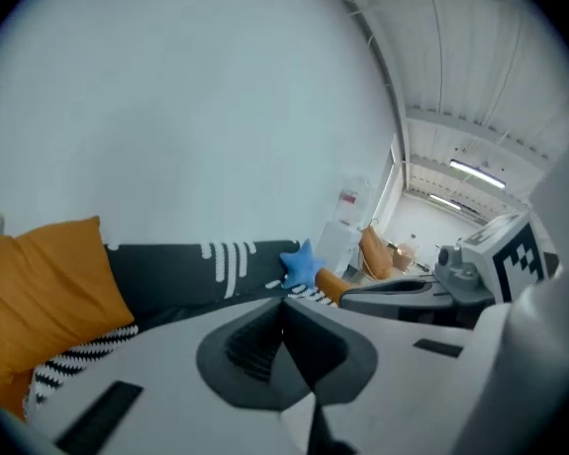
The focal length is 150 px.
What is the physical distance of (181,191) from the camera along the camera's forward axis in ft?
1.636

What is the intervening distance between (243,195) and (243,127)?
31.3cm

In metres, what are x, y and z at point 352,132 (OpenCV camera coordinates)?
(0.592, -0.816, 1.093)

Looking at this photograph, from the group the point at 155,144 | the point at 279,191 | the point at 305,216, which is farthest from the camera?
the point at 305,216

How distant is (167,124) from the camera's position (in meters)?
0.363

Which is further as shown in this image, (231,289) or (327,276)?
(327,276)

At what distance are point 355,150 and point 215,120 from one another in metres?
1.251

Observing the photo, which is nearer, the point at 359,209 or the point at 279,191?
the point at 279,191

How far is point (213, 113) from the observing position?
1.469ft

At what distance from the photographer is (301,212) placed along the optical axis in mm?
1053

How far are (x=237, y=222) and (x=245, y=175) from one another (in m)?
0.236

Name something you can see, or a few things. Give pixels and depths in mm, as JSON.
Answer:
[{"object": "blanket", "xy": [177, 271], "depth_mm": 533}]

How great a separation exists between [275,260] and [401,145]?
332.1 centimetres

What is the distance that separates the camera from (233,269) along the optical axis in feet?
2.400

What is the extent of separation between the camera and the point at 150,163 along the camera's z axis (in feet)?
1.253

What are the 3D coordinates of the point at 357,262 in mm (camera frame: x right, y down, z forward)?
(826, 395, 1574)

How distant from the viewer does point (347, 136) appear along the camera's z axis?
107.6cm

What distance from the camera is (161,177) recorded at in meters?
0.427
